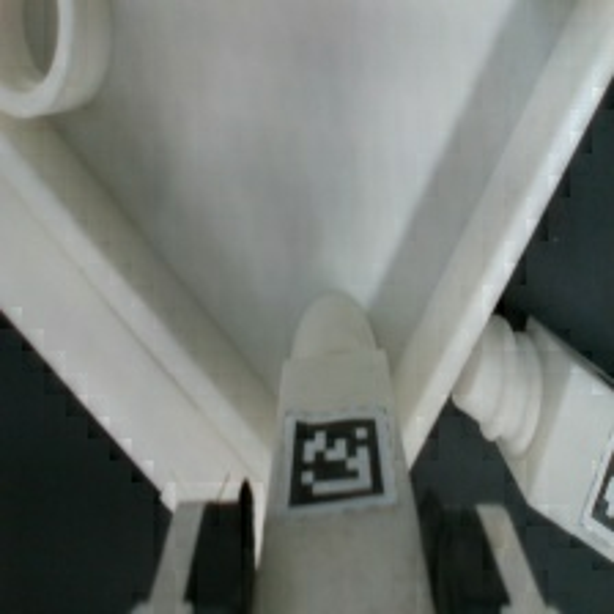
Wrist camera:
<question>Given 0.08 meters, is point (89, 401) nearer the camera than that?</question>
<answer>no</answer>
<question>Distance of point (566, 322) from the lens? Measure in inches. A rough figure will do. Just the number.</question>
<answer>7</answer>
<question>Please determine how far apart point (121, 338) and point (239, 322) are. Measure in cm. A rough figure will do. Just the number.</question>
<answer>4</answer>
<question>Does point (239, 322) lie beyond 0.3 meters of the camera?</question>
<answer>no</answer>
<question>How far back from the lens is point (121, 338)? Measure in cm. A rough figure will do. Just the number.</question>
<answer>13</answer>
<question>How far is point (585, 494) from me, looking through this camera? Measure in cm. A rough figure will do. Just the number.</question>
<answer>15</answer>
